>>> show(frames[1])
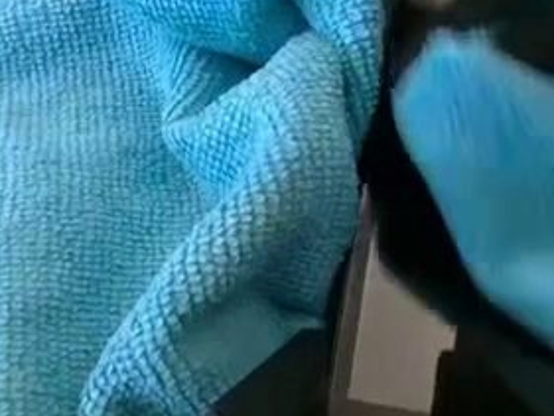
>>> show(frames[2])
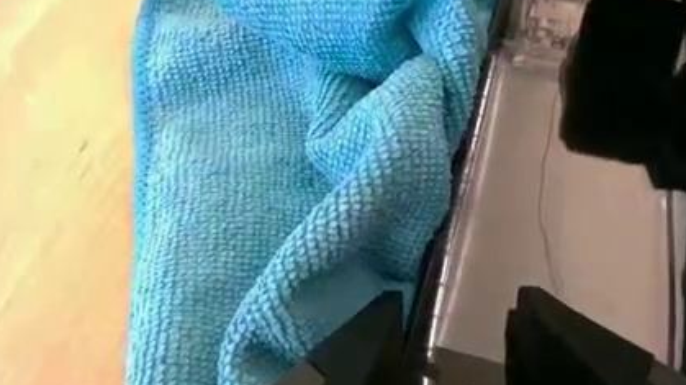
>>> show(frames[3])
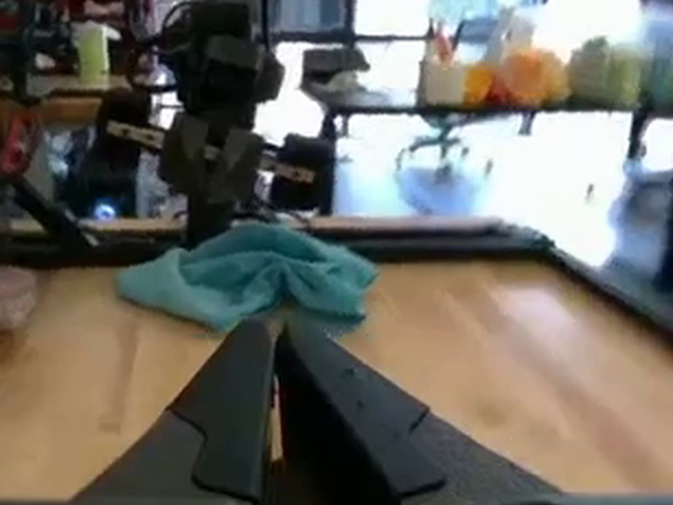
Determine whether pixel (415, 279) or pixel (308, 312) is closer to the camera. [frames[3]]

Pixel (308, 312)

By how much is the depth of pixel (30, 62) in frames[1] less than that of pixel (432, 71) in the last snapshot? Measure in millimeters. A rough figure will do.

2199 mm

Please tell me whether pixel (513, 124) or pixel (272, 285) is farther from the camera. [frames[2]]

Pixel (513, 124)

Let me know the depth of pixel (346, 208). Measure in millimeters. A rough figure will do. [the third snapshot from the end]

108 mm

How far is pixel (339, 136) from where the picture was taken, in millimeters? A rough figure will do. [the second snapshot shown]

125 mm

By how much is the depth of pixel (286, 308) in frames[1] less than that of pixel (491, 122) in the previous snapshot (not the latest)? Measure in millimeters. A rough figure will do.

26 mm

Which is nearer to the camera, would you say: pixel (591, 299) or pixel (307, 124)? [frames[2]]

Pixel (591, 299)

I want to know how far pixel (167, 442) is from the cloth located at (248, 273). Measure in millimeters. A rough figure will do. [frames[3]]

588 mm

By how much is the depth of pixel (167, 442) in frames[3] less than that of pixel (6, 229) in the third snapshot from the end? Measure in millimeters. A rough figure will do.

50 mm

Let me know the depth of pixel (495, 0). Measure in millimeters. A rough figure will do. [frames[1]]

112 mm

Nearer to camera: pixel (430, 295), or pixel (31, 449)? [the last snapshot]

Pixel (31, 449)

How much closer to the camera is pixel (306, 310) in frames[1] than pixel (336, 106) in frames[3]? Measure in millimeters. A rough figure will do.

2240 mm

